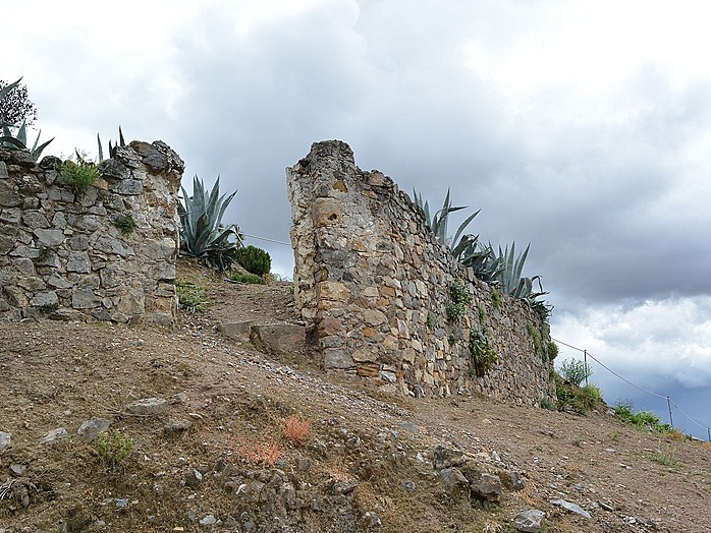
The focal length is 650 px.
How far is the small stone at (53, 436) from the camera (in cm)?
449.2
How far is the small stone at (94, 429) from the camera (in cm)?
457.8
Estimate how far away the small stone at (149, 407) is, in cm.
487.1
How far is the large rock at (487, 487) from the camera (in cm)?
494.5
